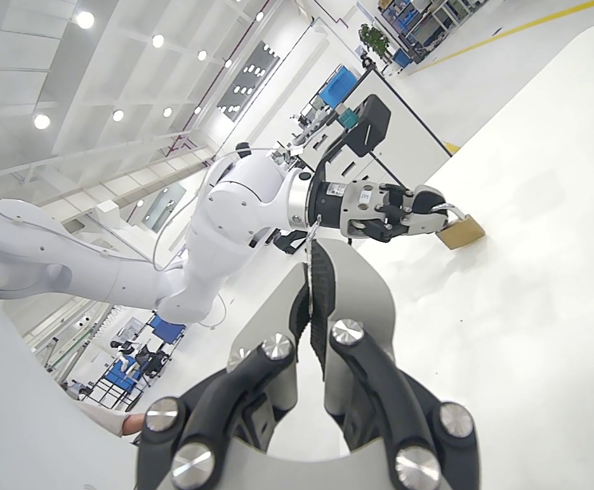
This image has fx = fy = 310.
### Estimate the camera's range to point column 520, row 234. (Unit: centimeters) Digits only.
30.5

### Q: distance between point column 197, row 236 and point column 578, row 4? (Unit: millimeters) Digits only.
3419

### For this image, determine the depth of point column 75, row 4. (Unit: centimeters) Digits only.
277.3

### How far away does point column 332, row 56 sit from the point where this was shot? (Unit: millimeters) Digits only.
5715

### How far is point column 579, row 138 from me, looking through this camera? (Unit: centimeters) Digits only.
32.4

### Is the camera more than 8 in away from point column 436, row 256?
yes

